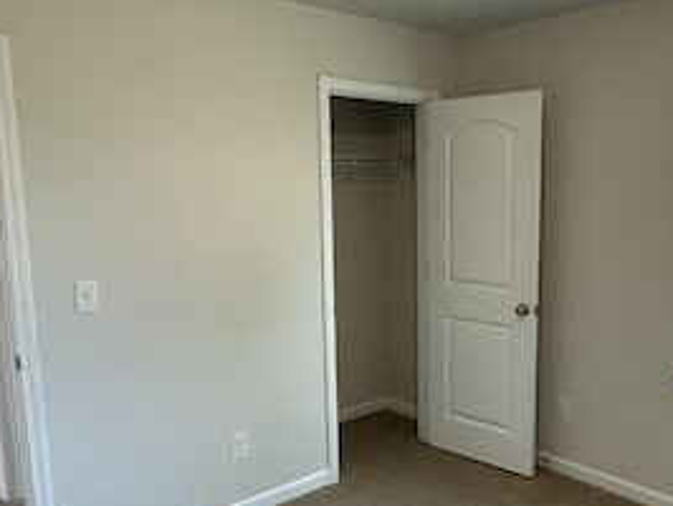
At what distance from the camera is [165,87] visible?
112 inches

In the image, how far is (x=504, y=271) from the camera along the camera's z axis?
3422mm

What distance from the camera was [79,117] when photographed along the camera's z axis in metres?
2.65

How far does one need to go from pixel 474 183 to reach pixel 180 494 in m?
2.09

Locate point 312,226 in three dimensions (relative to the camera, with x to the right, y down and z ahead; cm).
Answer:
(-9, -12, 331)

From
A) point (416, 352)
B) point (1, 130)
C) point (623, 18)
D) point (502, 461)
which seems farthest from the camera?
point (416, 352)

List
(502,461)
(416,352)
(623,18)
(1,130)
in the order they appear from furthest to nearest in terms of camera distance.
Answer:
(416,352), (502,461), (623,18), (1,130)

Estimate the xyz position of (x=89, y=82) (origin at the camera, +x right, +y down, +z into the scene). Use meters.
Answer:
(-0.90, -0.63, 2.67)

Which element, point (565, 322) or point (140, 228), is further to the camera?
point (565, 322)

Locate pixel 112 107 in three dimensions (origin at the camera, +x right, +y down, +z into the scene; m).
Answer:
(-0.84, -0.55, 2.72)

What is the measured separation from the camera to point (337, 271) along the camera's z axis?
175 inches

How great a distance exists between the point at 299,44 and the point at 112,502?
7.09 feet

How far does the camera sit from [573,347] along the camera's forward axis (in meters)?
3.30

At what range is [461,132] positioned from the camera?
3.55 metres

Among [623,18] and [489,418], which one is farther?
[489,418]

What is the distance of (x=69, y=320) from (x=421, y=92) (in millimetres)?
2137

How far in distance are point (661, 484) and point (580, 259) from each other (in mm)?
1152

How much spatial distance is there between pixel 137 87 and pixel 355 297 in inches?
87.6

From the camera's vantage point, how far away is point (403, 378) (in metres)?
4.63

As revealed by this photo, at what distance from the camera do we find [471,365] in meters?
3.64

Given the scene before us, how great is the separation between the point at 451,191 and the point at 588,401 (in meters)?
1.34

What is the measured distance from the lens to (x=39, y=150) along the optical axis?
8.44ft

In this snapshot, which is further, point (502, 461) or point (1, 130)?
point (502, 461)
